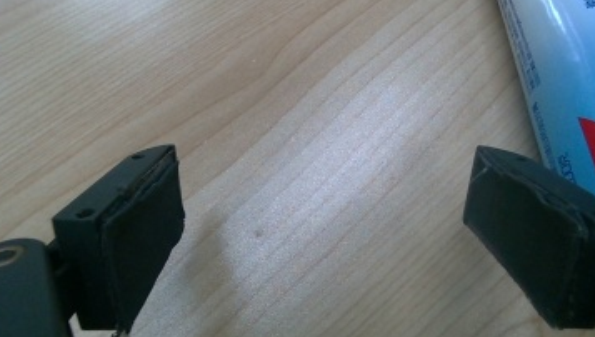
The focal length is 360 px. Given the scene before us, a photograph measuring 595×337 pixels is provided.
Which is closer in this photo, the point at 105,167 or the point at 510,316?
the point at 510,316

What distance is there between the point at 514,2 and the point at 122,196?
0.495 feet

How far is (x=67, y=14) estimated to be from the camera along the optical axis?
0.159 metres

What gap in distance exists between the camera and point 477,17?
0.155 meters

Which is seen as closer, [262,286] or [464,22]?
[262,286]

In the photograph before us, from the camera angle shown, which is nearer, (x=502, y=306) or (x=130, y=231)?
(x=130, y=231)

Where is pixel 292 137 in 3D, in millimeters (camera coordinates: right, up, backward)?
(-2, 11, -132)

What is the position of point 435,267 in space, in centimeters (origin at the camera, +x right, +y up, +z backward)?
(4.4, -3.1, -11.3)

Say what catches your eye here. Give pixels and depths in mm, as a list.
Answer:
- toothpaste tube [589,77]: 106 mm

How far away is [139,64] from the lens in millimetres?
147

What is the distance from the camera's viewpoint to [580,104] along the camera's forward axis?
10.6 centimetres

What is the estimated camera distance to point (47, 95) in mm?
141

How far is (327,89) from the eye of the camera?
141 mm

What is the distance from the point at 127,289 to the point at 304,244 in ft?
0.190

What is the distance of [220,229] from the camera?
119mm

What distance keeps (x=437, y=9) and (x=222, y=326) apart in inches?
5.98

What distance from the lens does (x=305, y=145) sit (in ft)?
0.430

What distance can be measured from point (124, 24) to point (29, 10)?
0.148 feet
